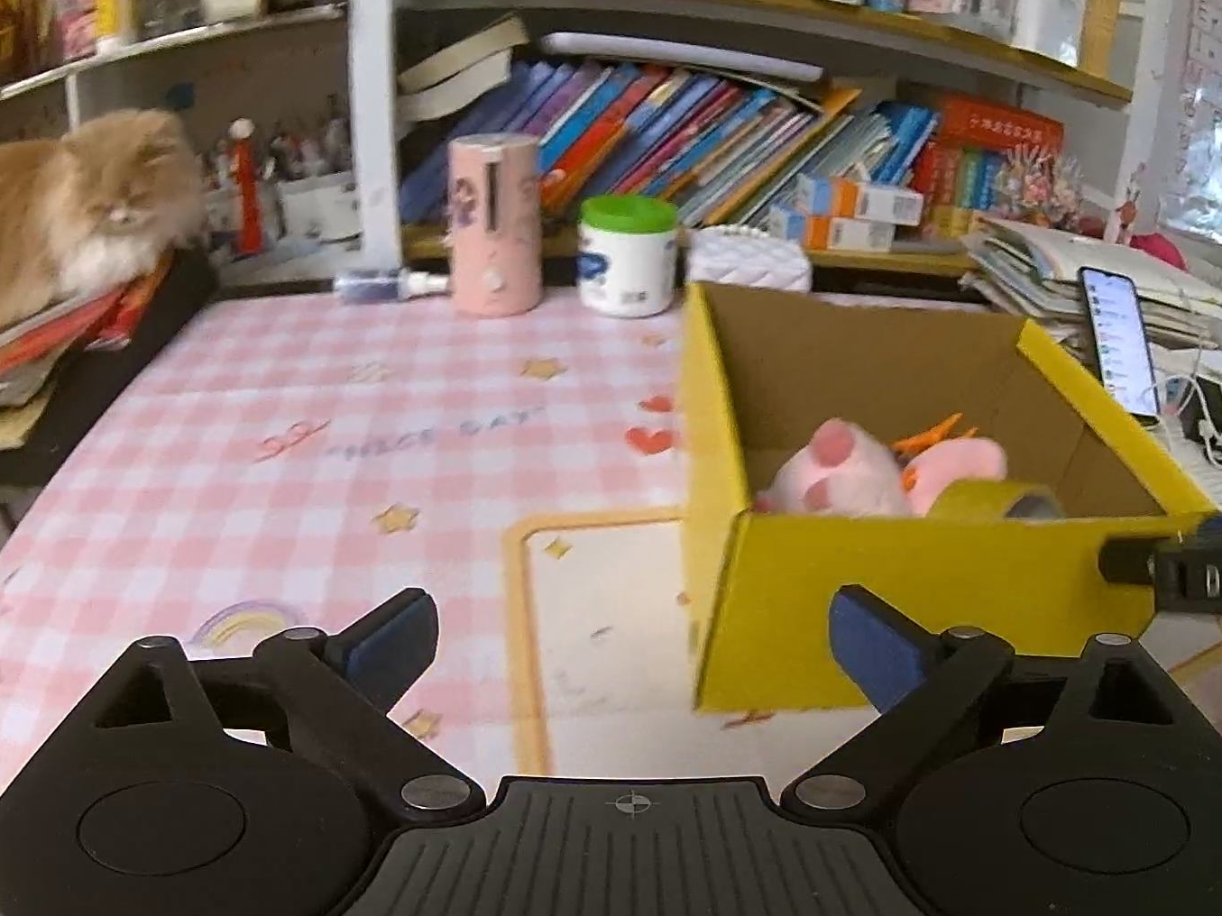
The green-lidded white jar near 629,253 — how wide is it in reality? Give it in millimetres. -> 95
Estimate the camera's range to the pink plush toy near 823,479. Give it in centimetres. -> 33.4
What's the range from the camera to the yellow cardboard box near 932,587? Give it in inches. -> 9.5
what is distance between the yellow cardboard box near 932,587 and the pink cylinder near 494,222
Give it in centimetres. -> 48.3
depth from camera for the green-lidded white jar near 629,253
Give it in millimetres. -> 605
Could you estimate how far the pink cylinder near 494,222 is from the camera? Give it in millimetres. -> 577
